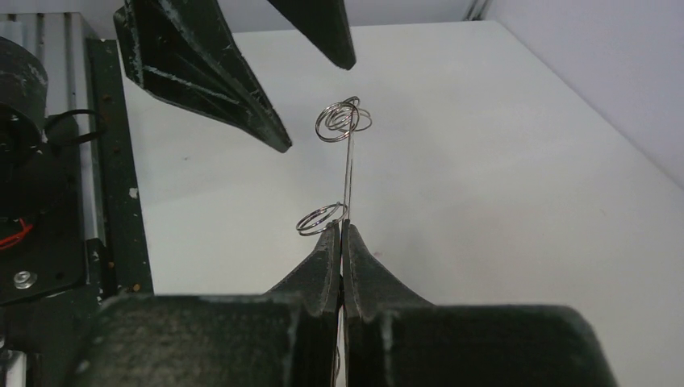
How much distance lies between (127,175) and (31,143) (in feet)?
0.397

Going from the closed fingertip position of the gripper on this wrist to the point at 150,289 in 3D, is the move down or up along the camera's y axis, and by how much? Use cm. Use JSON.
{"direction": "down", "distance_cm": 6.7}

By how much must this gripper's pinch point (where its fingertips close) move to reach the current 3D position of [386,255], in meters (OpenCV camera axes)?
(0.044, 0.046, 0.206)

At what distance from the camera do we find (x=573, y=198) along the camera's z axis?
0.458 metres

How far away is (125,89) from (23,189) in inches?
7.53

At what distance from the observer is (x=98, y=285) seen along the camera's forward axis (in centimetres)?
28.2

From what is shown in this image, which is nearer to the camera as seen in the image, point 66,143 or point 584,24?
point 66,143

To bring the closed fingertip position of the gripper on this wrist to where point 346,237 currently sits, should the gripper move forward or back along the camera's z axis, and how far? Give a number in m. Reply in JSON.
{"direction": "back", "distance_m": 0.025}

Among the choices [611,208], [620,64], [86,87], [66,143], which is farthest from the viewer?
[620,64]

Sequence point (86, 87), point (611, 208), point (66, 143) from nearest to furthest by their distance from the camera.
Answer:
point (66, 143), point (86, 87), point (611, 208)

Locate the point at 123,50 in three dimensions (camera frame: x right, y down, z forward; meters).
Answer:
(-0.099, -0.064, 0.154)

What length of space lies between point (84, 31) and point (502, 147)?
596mm

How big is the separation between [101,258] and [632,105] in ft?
2.436

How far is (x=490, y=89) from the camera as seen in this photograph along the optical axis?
1.870 ft

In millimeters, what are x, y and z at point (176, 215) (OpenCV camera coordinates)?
(-164, 21, 336)

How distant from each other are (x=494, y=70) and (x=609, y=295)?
1.315ft

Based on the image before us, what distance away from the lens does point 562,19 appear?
0.613 metres

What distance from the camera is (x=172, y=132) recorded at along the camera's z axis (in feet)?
1.289

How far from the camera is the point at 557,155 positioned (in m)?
0.506

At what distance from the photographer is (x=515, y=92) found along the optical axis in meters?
0.581

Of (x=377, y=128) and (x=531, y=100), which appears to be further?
(x=531, y=100)

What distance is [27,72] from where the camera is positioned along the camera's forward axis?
244 mm

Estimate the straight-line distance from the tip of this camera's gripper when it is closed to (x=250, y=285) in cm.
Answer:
19.3

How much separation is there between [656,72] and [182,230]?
2.229 ft

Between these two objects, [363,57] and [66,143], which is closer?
[66,143]

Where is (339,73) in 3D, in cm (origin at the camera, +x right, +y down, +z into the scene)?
(-0.8, -17.8, 51.7)

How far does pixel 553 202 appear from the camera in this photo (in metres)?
0.447
